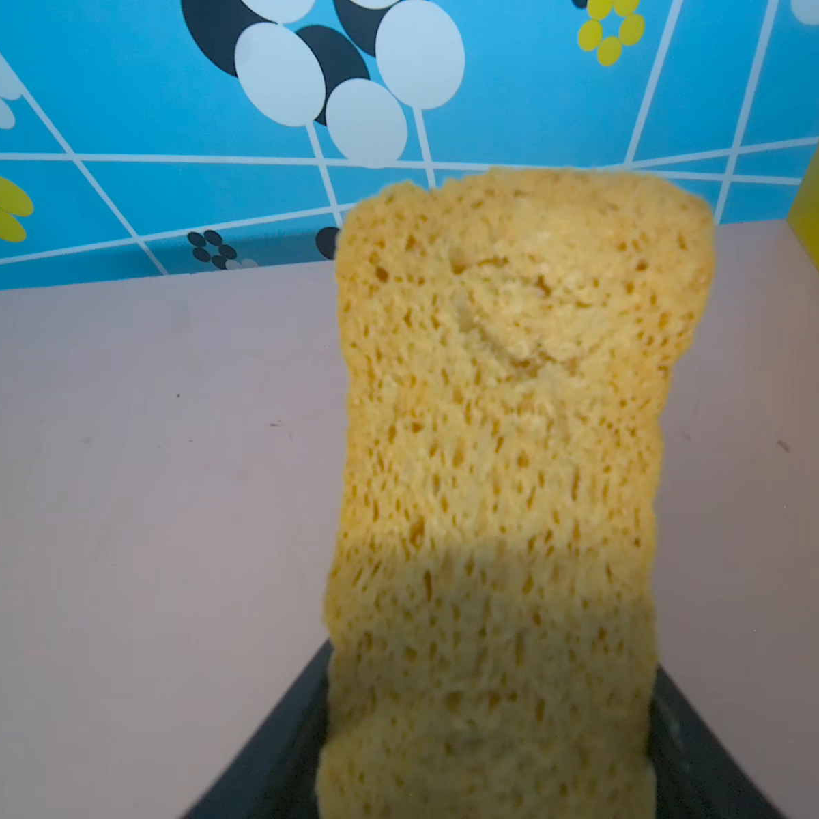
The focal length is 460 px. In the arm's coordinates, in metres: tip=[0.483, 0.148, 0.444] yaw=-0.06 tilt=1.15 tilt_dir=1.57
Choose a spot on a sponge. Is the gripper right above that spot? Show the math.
Sponge: at (523, 285)
Going straight down, the gripper lands at: (464, 662)
Gap right in the image ≈ 0.015 m
Gap up in the image ≈ 0.034 m
Image right, in the arm's axes = (cos(yaw), sin(yaw)) = (cos(-0.06), sin(-0.06)) = (0.998, -0.060)
Image up, in the arm's axes = (-sin(yaw), cos(yaw)) = (0.060, 0.998)
Move = gap right × image right + gap up × image up = 0.015 × (0.998, -0.060) + 0.034 × (0.060, 0.998) = (0.017, 0.033) m
Goal = tip + move = (0.483, 0.148) + (0.017, 0.033) = (0.500, 0.181) m
Distance to move = √(0.017² + 0.033²) = 0.037 m
Lined up (within 0.02 m)? 0.037 ≥ 0.02, so no
